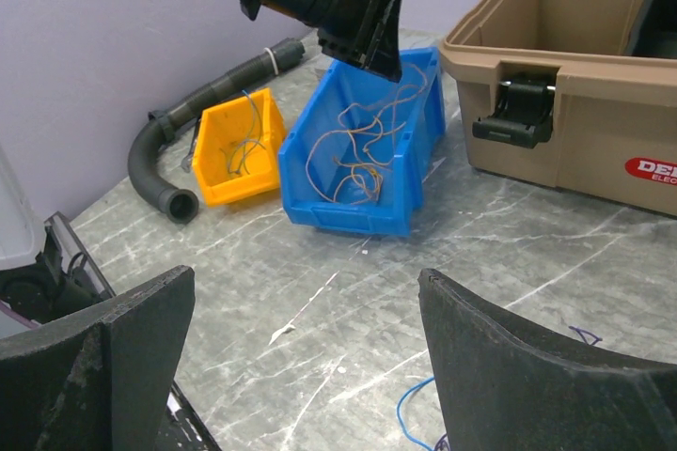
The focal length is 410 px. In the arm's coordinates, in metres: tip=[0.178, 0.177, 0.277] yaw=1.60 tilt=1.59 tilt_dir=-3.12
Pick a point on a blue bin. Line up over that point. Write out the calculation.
Blue bin: pixel (369, 211)
Going straight down, the gripper lands at: (416, 447)
Offset right in the image ≈ -0.009 m
Offset up in the image ≈ 0.224 m
Image right, in the arm's axes = (cos(yaw), sin(yaw)) = (cos(1.60), sin(1.60)) = (-0.029, 1.000)
Image up, in the arm's axes = (-sin(yaw), cos(yaw)) = (-1.000, -0.029)
Move = offset right × image right + offset up × image up = -0.009 × (-0.029, 1.000) + 0.224 × (-1.000, -0.029) = (-0.224, -0.015) m
Goal = tip + move = (0.178, 0.177) + (-0.224, -0.015) = (-0.046, 0.162) m
Length of the move = √((-0.224)² + (-0.015)²) = 0.225 m
Lined up to begin with (within 0.02 m)? 0.225 ≥ 0.02, so no
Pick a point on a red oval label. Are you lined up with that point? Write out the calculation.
Red oval label: pixel (674, 174)
Going straight down, the gripper lands at: (416, 447)
Offset right in the image ≈ 0.263 m
Offset up in the image ≈ 0.181 m
Image right, in the arm's axes = (cos(yaw), sin(yaw)) = (cos(1.60), sin(1.60)) = (-0.029, 1.000)
Image up, in the arm's axes = (-sin(yaw), cos(yaw)) = (-1.000, -0.029)
Move = offset right × image right + offset up × image up = 0.263 × (-0.029, 1.000) + 0.181 × (-1.000, -0.029) = (-0.189, 0.258) m
Goal = tip + move = (0.178, 0.177) + (-0.189, 0.258) = (-0.011, 0.435) m
Length of the move = √((-0.189)² + 0.258²) = 0.320 m
Lined up (within 0.02 m)? 0.320 ≥ 0.02, so no
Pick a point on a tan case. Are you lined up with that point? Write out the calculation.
Tan case: pixel (624, 154)
Going straight down, the gripper lands at: (416, 447)
Offset right in the image ≈ 0.232 m
Offset up in the image ≈ 0.206 m
Image right, in the arm's axes = (cos(yaw), sin(yaw)) = (cos(1.60), sin(1.60)) = (-0.029, 1.000)
Image up, in the arm's axes = (-sin(yaw), cos(yaw)) = (-1.000, -0.029)
Move = offset right × image right + offset up × image up = 0.232 × (-0.029, 1.000) + 0.206 × (-1.000, -0.029) = (-0.213, 0.226) m
Goal = tip + move = (0.178, 0.177) + (-0.213, 0.226) = (-0.035, 0.403) m
Length of the move = √((-0.213)² + 0.226²) = 0.311 m
Lined up (within 0.02 m)? 0.311 ≥ 0.02, so no
